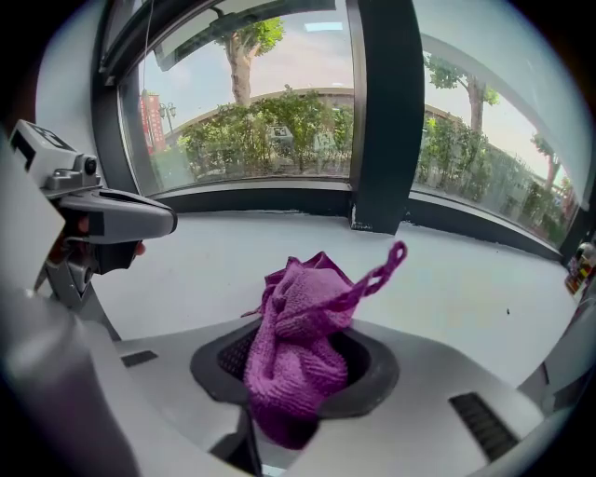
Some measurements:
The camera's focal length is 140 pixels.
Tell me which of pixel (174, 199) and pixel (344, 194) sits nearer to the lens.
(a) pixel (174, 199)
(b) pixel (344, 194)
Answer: b
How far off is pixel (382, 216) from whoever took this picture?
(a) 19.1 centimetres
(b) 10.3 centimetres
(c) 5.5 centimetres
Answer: a
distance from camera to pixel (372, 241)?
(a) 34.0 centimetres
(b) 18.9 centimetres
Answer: b
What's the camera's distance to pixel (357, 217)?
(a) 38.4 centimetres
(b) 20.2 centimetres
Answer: b
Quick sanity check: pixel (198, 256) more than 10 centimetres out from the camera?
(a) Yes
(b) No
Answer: a
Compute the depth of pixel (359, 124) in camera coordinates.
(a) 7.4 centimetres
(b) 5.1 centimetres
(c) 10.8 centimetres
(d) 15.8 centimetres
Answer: d
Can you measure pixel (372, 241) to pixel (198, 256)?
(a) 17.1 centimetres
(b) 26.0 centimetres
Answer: b
